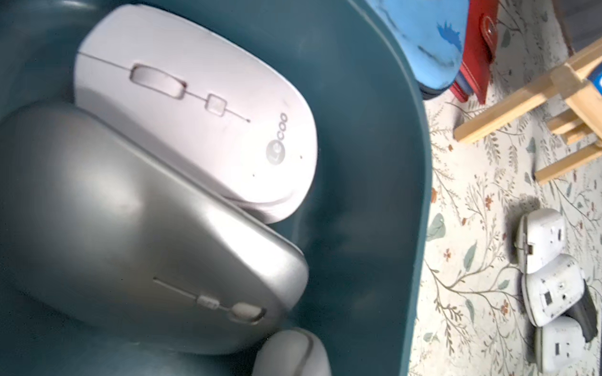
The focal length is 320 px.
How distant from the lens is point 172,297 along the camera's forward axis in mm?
94

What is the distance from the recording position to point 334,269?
0.144 metres

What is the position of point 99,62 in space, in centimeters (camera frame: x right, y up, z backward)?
(-6.3, 3.6, -10.3)

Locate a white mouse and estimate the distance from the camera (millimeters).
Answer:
(196, 104), 112 millimeters

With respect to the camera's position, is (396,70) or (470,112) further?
(470,112)

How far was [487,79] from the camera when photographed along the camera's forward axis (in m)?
0.291

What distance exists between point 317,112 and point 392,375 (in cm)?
10.3

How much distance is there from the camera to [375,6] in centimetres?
18.0

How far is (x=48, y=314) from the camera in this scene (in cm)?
10.0

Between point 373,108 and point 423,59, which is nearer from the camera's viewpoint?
point 373,108

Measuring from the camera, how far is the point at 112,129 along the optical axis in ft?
0.278

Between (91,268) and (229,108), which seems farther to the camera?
(229,108)

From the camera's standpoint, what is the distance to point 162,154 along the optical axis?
0.105 metres

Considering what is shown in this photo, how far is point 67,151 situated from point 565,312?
525 millimetres

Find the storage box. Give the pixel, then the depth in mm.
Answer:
(416, 185), 130 mm

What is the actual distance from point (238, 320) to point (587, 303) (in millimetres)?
494

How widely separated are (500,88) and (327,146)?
27.7 cm

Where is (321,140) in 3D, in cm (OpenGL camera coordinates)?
(0.9, 2.0, -15.6)

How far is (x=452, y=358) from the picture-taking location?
257 millimetres
